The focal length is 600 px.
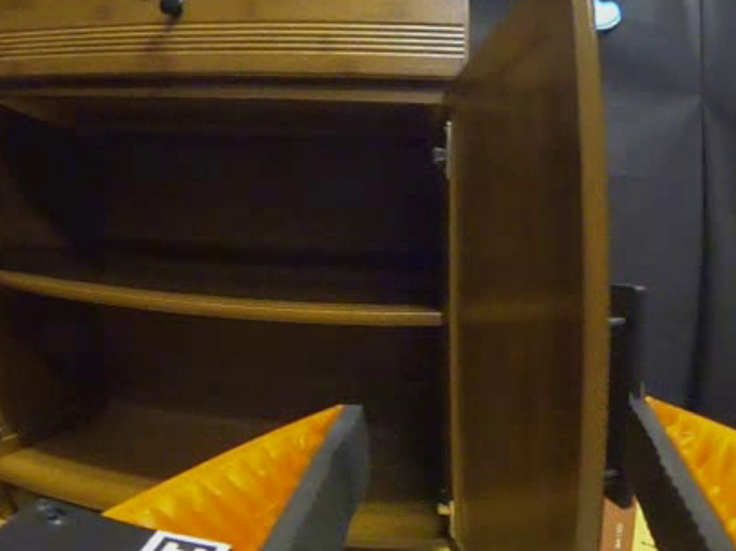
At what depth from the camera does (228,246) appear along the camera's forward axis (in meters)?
0.847

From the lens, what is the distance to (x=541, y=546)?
11.43 inches

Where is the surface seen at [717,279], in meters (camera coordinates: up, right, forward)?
(-0.041, 0.723, 1.066)

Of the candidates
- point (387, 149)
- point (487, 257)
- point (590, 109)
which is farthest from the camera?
point (387, 149)

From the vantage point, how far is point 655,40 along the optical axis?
106.5 centimetres

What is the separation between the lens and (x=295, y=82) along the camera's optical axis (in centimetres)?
51.2

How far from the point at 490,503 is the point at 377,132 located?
50.7 cm

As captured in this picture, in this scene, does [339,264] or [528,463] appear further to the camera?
[339,264]

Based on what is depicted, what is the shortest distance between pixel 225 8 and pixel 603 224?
1.496 feet

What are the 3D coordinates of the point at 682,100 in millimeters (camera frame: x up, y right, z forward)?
(417, 687, 1074)

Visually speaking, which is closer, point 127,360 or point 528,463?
point 528,463

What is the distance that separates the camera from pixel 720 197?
1044 millimetres

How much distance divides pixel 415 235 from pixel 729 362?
2.472 ft

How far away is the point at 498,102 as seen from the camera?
0.347m

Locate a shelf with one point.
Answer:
(192,302)

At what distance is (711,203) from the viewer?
1070 mm

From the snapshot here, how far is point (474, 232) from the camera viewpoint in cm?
42.4

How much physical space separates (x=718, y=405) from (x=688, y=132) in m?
0.693

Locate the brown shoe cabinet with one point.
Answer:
(210, 28)
